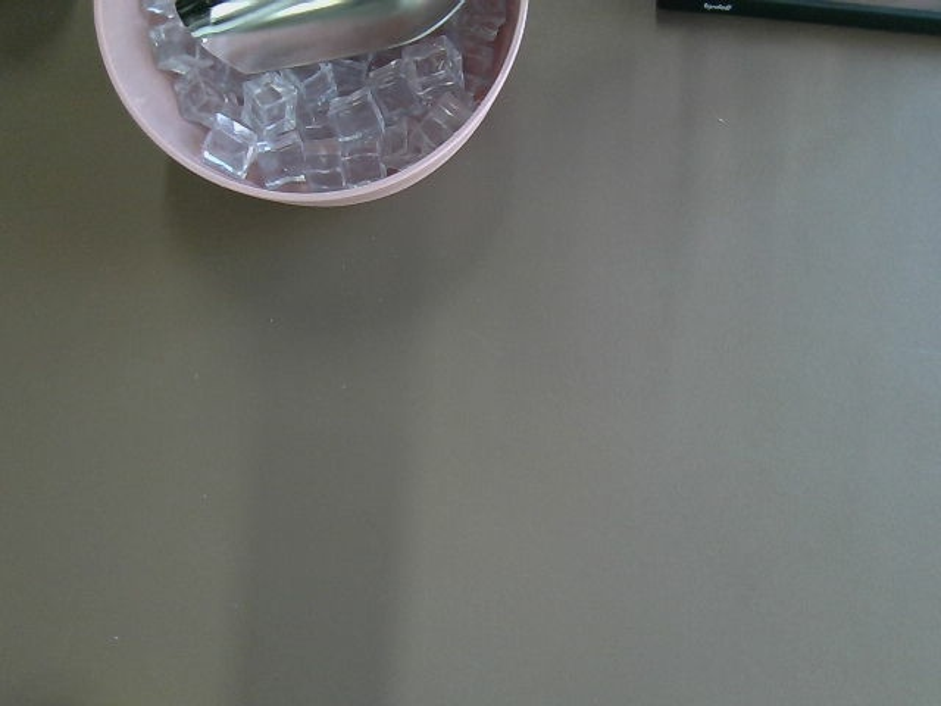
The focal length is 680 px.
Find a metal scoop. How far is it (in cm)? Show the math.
Pixel: (316, 27)
Opposite edges: (191, 36), (425, 36)
Size in pixels = 425 − 191 = 234 px
Real size ≈ 11.3 cm
Distance from the camera = focal length × real size ÷ size in pixels = 680 × 11.3 ÷ 234 = 32.8 cm
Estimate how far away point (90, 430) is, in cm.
39.2
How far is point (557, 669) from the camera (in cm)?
38.4
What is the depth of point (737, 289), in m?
0.394
